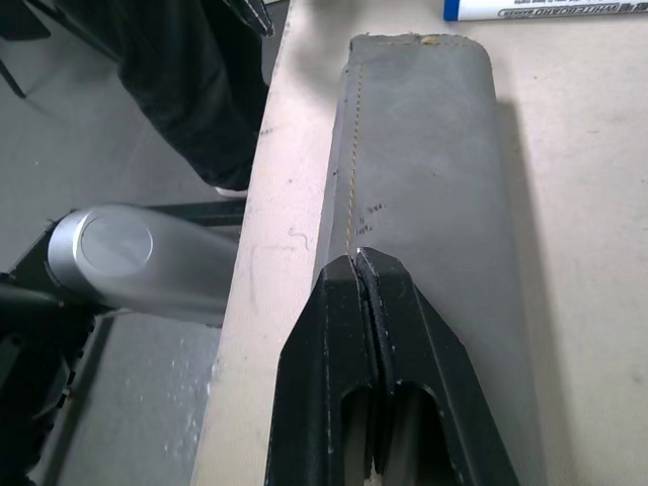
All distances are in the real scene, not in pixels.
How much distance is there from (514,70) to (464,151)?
7.9 cm

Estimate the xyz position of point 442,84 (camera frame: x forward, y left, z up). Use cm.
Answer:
(12.7, -4.1, 5.1)

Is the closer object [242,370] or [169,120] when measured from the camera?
[242,370]

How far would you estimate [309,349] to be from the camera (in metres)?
0.064

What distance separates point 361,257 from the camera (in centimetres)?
9.0

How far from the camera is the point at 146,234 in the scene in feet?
1.108

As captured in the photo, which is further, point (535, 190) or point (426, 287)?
point (535, 190)

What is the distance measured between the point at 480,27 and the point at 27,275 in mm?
343

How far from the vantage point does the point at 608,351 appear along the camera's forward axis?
0.376 ft

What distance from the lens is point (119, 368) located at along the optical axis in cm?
88.1

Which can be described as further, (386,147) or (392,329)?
(386,147)

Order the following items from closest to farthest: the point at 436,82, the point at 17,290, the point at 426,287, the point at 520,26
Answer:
the point at 426,287, the point at 436,82, the point at 520,26, the point at 17,290

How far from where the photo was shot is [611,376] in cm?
11.2

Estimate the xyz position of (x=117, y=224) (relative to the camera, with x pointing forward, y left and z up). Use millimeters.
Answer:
(333, 167, 16)

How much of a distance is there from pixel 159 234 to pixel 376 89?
10.57 inches

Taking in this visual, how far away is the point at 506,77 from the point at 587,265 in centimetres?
8.6

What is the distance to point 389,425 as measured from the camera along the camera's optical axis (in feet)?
0.201

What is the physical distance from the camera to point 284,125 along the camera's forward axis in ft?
0.617

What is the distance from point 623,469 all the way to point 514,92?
133 mm

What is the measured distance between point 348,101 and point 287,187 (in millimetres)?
52

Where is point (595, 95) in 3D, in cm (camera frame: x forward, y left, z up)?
(15.0, -10.7, 5.7)

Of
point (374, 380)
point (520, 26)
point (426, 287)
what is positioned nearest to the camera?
point (374, 380)

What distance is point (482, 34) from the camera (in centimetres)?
17.6
